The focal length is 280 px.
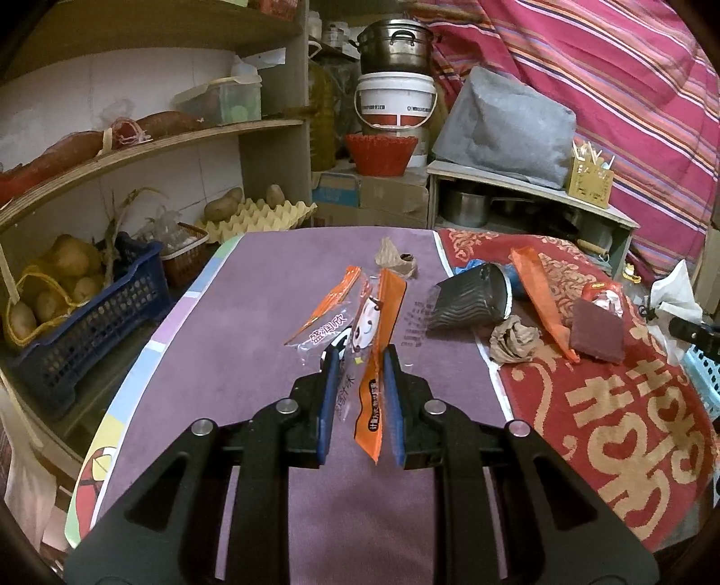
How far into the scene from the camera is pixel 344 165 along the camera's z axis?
943mm

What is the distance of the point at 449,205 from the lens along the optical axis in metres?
0.91

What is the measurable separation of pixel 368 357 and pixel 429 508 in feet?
0.40

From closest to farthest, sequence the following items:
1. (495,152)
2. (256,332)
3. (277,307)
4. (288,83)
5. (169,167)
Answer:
(256,332)
(277,307)
(169,167)
(288,83)
(495,152)

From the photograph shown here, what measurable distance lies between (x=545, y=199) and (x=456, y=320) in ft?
3.14

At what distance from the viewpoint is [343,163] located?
98.2 cm

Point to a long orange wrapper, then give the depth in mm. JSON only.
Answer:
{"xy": [541, 297], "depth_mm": 273}

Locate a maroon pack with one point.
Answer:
[598, 330]

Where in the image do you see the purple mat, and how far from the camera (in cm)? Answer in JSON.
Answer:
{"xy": [252, 360], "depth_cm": 24.5}

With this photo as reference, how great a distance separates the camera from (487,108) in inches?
27.39

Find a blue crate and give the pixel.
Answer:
(90,332)

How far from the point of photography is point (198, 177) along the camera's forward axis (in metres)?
0.67

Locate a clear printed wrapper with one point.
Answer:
[355,328]

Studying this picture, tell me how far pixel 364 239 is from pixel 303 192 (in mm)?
451

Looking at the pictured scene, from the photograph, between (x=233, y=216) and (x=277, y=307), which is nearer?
(x=277, y=307)

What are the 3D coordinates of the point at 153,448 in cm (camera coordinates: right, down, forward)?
(-17.0, 13.4, 15.1)

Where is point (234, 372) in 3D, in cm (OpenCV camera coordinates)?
(-11.7, 8.0, 23.2)

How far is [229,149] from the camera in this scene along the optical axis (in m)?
0.75

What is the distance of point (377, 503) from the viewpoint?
5.48 inches

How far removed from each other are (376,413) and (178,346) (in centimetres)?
25.0

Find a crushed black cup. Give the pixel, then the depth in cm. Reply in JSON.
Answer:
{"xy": [471, 297], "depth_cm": 23.3}

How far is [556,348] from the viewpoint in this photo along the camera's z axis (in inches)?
9.63

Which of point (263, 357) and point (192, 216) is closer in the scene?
point (263, 357)
